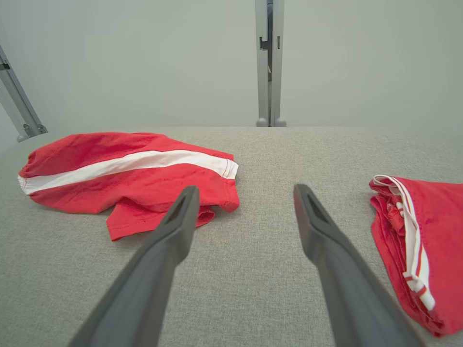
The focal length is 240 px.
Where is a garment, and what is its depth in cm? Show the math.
Pixel: (99, 170)
Endpoints: (22, 189), (235, 183)
Apparent size = sqrt((235 - 22)^2 + (189 - 183)^2) = 213 px
Real size ≈ 29.5 cm
Depth = focal length * real size / apparent size = 240 * 29.5 / 213 = 33.2 cm
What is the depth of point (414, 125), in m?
0.800
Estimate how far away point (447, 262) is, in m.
0.207
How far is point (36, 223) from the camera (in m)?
0.314
